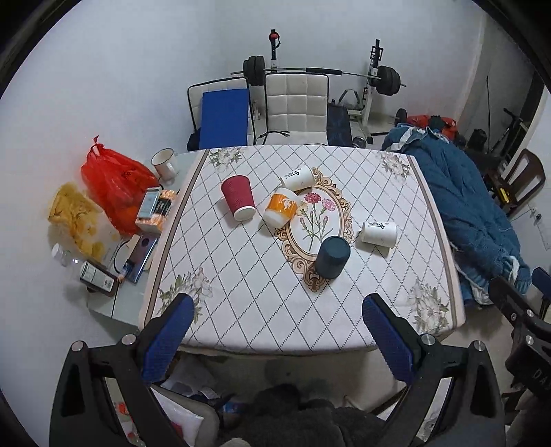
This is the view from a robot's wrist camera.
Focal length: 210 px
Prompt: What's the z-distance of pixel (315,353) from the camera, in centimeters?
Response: 41.7cm

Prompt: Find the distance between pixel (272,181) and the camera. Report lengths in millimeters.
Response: 668mm

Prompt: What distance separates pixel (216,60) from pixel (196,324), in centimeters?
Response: 196.3cm

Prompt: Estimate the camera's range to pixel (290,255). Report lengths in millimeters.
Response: 535mm

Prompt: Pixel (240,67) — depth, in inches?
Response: 66.8in

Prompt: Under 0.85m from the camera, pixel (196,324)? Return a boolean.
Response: True

